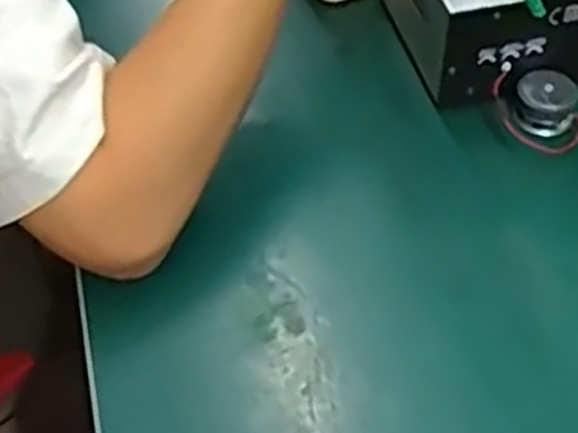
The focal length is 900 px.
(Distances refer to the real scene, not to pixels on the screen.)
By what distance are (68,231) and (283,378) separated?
0.131 metres

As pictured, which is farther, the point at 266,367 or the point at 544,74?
the point at 544,74

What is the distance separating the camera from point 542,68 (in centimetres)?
57.2

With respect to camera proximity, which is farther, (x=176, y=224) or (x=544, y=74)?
(x=544, y=74)

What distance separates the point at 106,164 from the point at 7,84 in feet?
0.196

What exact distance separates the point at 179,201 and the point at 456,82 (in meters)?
0.208

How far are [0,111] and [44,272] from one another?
22.2cm

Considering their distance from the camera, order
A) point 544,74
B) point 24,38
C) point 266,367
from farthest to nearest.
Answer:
point 544,74, point 266,367, point 24,38

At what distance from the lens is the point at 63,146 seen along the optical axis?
42.8cm

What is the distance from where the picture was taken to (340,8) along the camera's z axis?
2.175ft

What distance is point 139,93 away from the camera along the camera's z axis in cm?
44.9

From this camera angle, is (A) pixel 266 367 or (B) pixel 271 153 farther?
(B) pixel 271 153

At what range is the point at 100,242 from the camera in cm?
46.1

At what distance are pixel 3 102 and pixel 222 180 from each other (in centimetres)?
19.1

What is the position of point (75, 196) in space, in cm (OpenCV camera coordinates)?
(-10.3, -1.0, 44.0)

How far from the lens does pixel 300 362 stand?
470mm

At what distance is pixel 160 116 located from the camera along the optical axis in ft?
1.489

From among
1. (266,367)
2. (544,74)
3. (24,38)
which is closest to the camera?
(24,38)

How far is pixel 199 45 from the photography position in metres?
0.462

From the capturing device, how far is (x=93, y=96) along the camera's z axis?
1.441 feet

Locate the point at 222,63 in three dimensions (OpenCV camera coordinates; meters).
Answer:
(-0.035, -0.081, 0.469)

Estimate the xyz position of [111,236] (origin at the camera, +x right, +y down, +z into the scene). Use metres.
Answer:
(-0.089, 0.010, 0.459)

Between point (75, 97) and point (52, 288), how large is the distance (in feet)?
0.799
